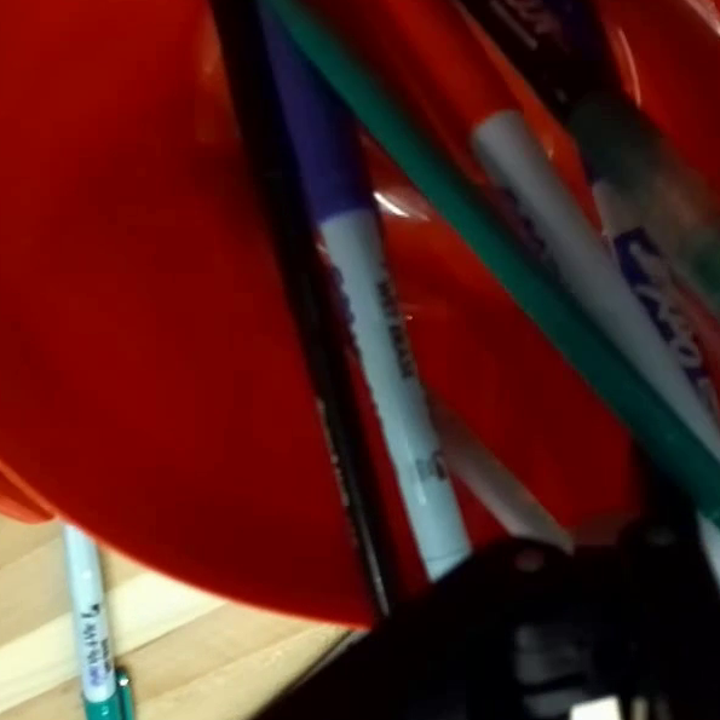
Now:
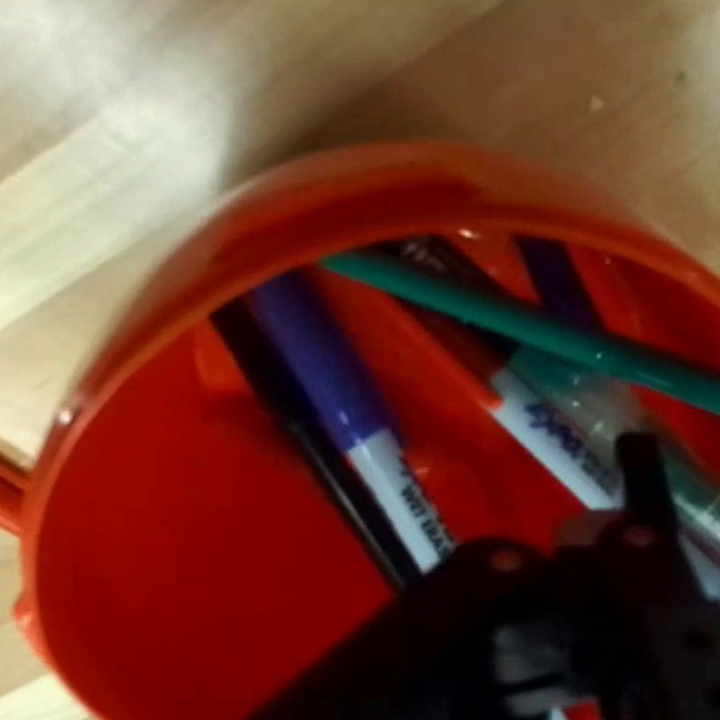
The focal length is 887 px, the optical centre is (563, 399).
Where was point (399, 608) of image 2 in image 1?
on the gripper
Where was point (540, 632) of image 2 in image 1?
on the gripper
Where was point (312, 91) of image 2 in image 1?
hidden
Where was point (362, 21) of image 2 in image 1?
out of view
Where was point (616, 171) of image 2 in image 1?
hidden
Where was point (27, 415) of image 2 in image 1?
out of view
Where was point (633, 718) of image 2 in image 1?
on the gripper
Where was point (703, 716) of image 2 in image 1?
on the gripper
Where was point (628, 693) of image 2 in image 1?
on the gripper
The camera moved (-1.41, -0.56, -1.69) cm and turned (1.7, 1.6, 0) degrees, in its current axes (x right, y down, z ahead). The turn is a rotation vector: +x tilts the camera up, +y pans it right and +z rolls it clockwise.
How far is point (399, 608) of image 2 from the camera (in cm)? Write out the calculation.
Match in image 1: it moves with the camera, so can't triangulate
Depth by eye ≈ 10.8 cm
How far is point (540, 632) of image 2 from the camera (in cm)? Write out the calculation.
Match in image 1: it moves with the camera, so can't triangulate
Depth by eye ≈ 11.6 cm
